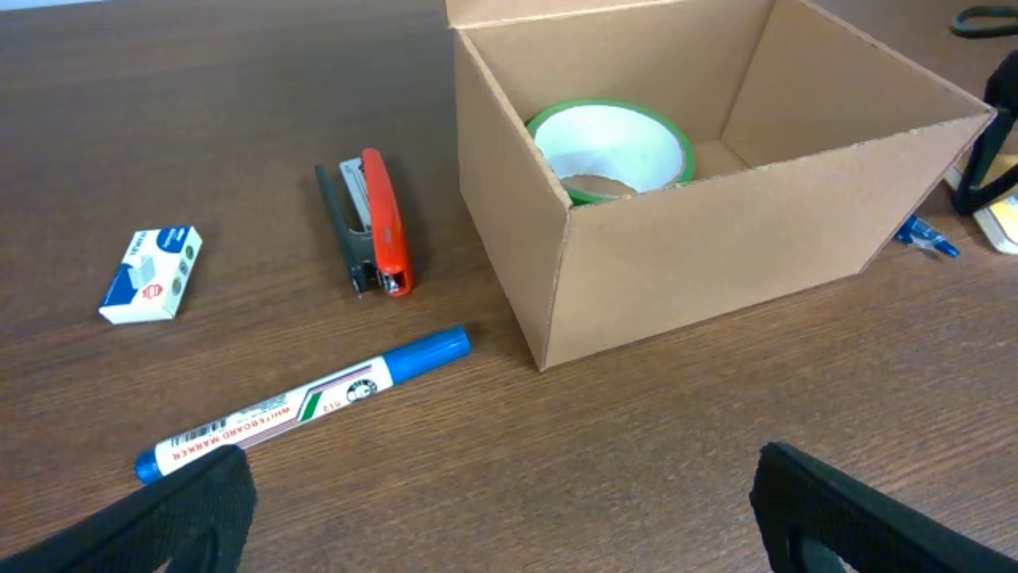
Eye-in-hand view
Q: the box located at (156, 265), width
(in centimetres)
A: I'd put it at 3.5 centimetres.
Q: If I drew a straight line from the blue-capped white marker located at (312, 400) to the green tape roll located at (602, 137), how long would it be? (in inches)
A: Approximately 7.7 inches.
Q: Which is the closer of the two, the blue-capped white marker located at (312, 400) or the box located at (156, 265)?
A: The blue-capped white marker, it seems.
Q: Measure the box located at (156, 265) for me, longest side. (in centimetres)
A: around 5.3 centimetres
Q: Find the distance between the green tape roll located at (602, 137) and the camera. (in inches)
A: About 11.1 inches from the camera.
